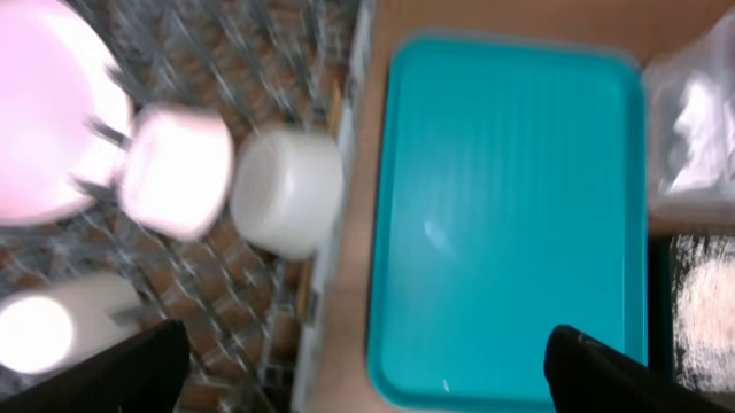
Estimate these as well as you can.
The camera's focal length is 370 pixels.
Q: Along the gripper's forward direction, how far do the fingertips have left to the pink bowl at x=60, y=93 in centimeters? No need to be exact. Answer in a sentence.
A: The pink bowl at x=60, y=93 lies ahead of the gripper tips, along the gripper axis, by 26 centimetres.
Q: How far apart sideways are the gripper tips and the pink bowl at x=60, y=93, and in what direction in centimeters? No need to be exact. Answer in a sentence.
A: The arm's lateral step to align the jaws with the pink bowl at x=60, y=93 is 27 centimetres left.
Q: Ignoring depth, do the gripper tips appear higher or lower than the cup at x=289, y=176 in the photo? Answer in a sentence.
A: In the photo, the gripper tips appear lower than the cup at x=289, y=176.
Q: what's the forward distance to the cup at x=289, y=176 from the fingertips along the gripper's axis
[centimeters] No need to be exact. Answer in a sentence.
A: Counting only the direction the gripper points, the cup at x=289, y=176 is ahead of the jaw tips by 19 centimetres.
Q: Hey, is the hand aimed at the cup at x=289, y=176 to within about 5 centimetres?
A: no
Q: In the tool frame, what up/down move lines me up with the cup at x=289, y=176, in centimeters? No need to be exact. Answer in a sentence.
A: For the arm to point straight at the cup at x=289, y=176, its up/down shift in the gripper frame is 3 centimetres down.
